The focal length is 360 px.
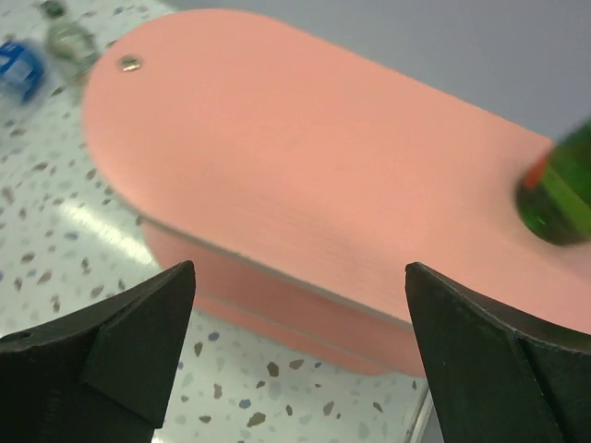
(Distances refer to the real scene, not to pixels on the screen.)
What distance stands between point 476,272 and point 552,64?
454 millimetres

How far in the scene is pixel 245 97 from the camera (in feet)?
0.773

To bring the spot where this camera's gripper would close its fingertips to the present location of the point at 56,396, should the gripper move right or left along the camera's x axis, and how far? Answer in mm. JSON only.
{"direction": "left", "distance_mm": 45}

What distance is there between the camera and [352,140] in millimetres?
239

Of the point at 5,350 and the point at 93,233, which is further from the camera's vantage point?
the point at 93,233

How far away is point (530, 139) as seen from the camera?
272 millimetres

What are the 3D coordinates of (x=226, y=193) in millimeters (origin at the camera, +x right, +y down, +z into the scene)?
(-43, -19, 206)

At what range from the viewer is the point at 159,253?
35.2cm

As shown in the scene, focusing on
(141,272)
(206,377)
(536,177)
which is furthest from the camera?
(141,272)

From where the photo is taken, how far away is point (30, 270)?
0.500 metres

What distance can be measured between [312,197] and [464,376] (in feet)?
0.456

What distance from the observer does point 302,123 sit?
23.6 cm

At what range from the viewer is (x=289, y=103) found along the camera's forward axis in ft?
0.790

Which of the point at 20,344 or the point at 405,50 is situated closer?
the point at 20,344

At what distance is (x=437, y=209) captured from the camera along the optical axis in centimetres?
23.1

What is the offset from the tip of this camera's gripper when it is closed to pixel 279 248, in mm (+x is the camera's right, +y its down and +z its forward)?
(-12, -6, 51)

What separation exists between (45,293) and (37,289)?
0.013 meters

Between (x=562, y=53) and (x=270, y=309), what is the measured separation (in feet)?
1.691

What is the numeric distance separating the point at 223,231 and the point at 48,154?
52.6 cm

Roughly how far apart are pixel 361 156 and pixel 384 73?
8.2cm

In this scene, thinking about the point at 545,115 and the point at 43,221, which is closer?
the point at 43,221

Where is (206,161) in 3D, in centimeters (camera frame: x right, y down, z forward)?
(-5.6, -3.8, 21.2)

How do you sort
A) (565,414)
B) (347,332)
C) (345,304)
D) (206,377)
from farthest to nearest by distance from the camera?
(206,377) → (347,332) → (345,304) → (565,414)

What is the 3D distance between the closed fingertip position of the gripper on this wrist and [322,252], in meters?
0.056

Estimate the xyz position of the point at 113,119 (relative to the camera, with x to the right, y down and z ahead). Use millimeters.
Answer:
(-111, -63, 211)

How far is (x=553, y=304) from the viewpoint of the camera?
8.73 inches

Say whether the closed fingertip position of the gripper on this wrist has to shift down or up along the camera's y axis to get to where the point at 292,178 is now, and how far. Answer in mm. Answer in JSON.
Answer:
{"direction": "up", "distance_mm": 47}
